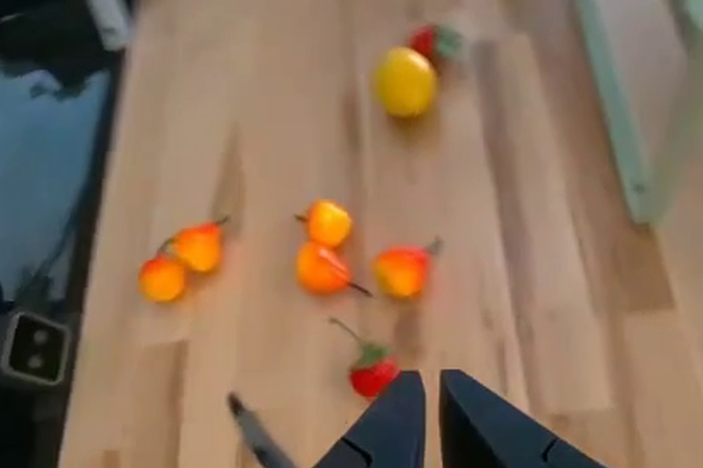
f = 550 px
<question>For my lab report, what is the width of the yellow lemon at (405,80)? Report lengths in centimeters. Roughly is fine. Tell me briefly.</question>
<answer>The width of the yellow lemon at (405,80) is 4 cm.</answer>
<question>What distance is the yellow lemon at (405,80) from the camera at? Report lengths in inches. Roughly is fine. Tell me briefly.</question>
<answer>In camera coordinates, the yellow lemon at (405,80) has a depth of 15 in.</answer>
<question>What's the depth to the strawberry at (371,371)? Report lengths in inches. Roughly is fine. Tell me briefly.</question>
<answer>From the lens, the strawberry at (371,371) is about 12 in away.</answer>
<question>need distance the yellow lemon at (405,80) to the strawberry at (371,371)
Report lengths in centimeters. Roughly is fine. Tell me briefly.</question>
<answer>Between the yellow lemon at (405,80) and the strawberry at (371,371), the distance is 20 cm.</answer>
